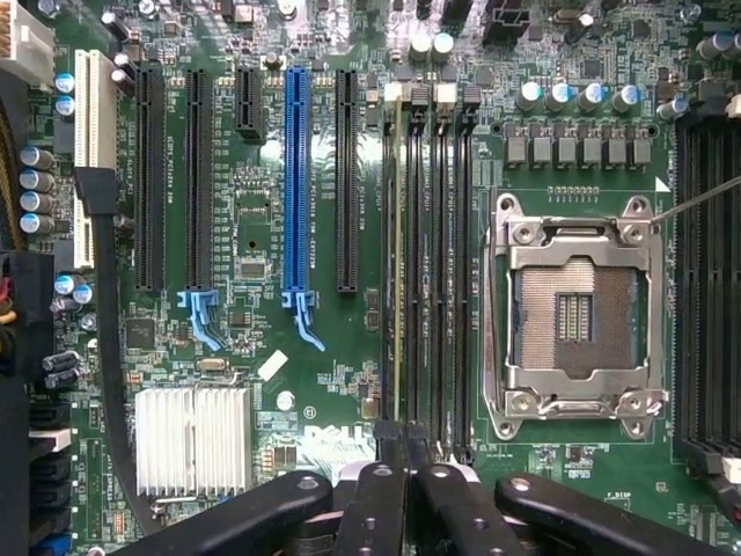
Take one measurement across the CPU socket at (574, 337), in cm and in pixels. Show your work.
Actual size ~ 8.3 cm
Opposite edges: (574, 218), (574, 418)
Size in pixels = 418 - 218 = 200 px
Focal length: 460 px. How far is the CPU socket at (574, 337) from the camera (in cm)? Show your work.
Depth = focal length * actual size / size in pixels = 460 * 8.3 / 200 = 19.1 cm
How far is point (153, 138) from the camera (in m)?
0.187
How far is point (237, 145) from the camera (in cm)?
19.1
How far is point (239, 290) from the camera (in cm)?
19.1
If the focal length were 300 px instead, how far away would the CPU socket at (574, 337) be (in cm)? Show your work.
Depth = focal length * actual size / size in pixels = 300 * 8.3 / 200 = 12.4 cm
